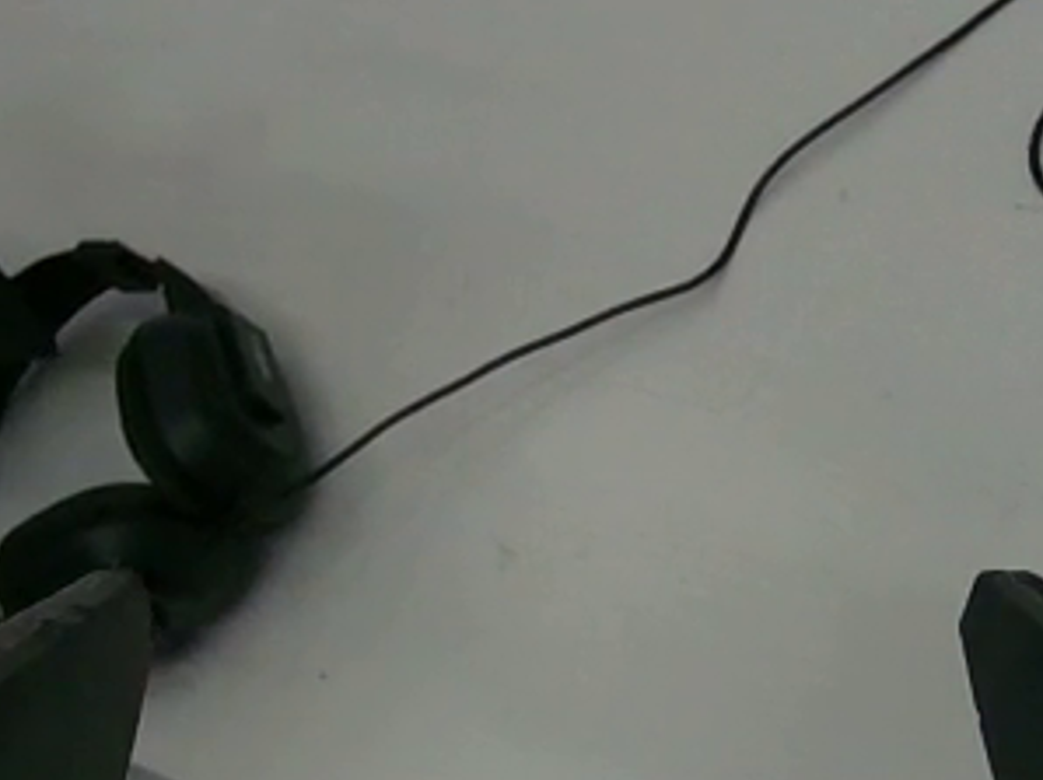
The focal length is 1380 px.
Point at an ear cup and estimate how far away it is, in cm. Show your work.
Pixel: (120, 529)
Edges: (5, 538), (254, 577)
Size in pixels = sqrt((254 - 5)^2 + (577 - 538)^2) = 252 px
Actual size: about 8.7 cm
Depth = focal length * actual size / size in pixels = 1380 * 8.7 / 252 = 47.6 cm
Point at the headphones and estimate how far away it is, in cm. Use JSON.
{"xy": [208, 410], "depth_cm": 46.7}
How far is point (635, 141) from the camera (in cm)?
51.7
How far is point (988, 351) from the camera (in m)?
0.428
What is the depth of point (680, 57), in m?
0.523
